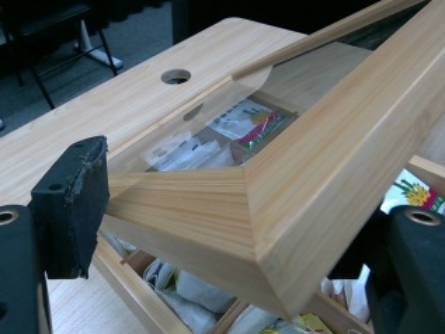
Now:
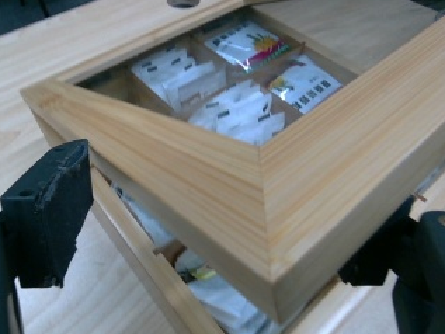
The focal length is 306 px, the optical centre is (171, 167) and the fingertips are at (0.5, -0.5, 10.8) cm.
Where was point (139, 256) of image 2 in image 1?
out of view
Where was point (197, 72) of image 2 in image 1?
[203, 151]
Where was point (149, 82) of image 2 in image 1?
[160, 166]
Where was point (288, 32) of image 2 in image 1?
[279, 104]
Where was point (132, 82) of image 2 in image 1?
[145, 169]
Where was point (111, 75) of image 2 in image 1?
[126, 166]
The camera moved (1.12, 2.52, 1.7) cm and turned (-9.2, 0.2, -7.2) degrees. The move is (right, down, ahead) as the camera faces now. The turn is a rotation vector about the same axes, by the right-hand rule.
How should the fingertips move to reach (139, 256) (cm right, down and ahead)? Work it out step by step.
In image 1: out of view, so can't triangulate
Depth by eye ~ 15.7 cm
Right of the camera = (x - centre x) * depth / focal length = (139 - 171) * 15.7 / 306 = -1.6 cm
Down from the camera = (y - centre y) * depth / focal length = (256 - 167) * 15.7 / 306 = 4.6 cm
From the fingertips = (right, down, depth) - fingertips = (-1.6, 4.6, 15.7) - (0.5, -0.5, 10.8) = (-2.1, 5.1, 4.9) cm
Between the fingers? no
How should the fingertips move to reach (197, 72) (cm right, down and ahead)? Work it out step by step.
In image 1: (203, 151)
Lens distortion: small
Corrected for the turn = (203, 151) rotated by (9.2, -0.2, 7.2) degrees = (207, 105)
Parallax in y = 105 - 72 = 33 px
Pixels from centre = 105 - 167 = -62 px
Depth = (focal length * move down - pixels from centre * move ahead) / parallax = (306 * 2.52 - (-62) * 1.7) / 33 = (771.12 - (-105.4)) / 33 = 876.52 / 33 = 26.6 cm
Right of the camera = (x - centre x) * depth / focal length = (197 - 171) * 26.6 / 306 = 2.3 cm
Down from the camera = (y - centre y) * depth / focal length = (72 - 167) * 26.6 / 306 = -8.3 cm
From the fingertips = (right, down, depth) - fingertips = (2.3, -8.3, 26.6) - (0.5, -0.5, 10.8) = (1.8, -7.8, 15.8) cm
Between the fingers? no
